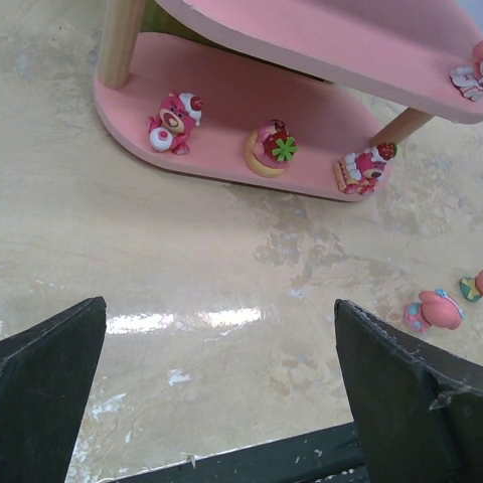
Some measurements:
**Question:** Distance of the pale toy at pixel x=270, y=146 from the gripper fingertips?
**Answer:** 28.6 cm

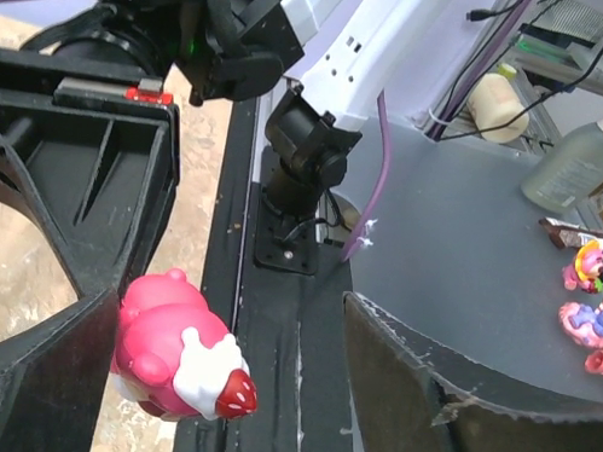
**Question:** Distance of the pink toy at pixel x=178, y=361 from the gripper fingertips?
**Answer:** 2.7 cm

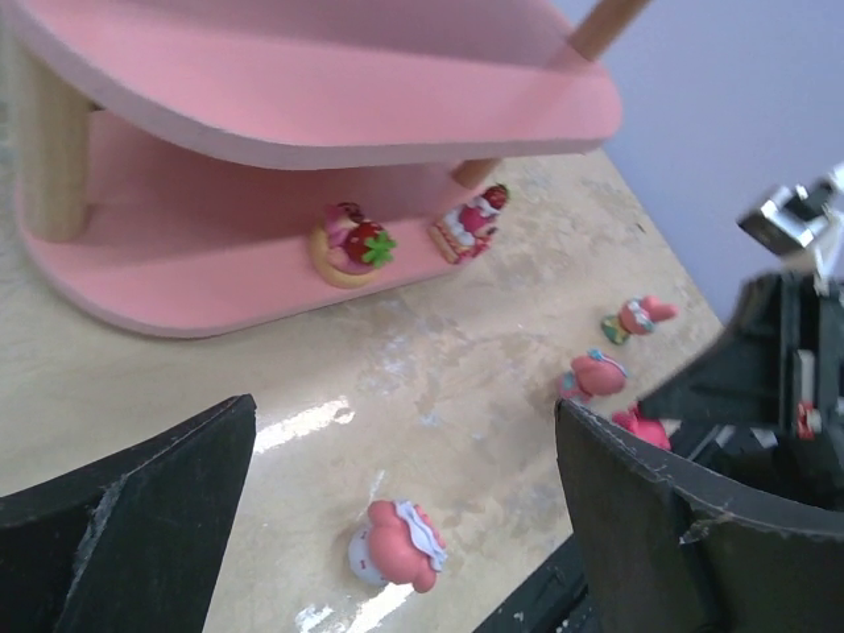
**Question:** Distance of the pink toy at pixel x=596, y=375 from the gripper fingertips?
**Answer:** 36.0 cm

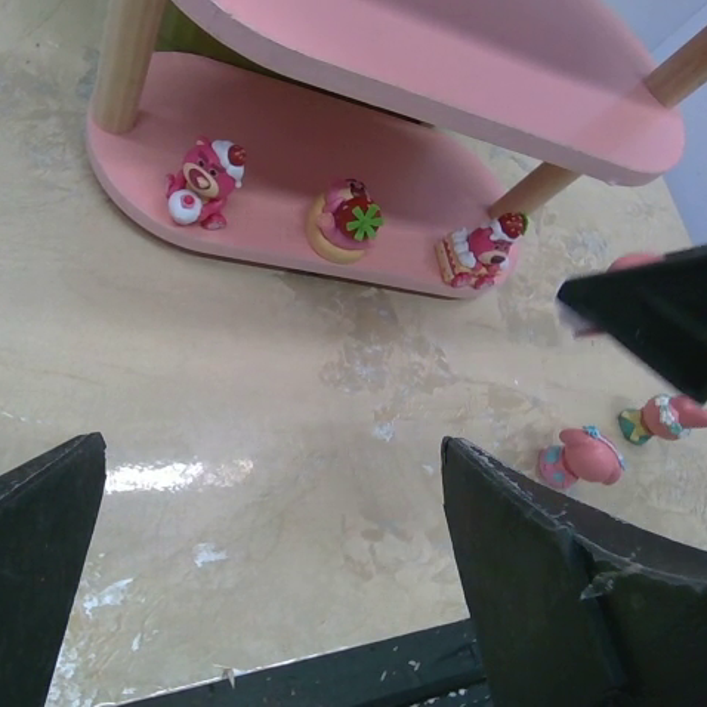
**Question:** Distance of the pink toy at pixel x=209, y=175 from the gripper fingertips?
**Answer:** 26.2 cm

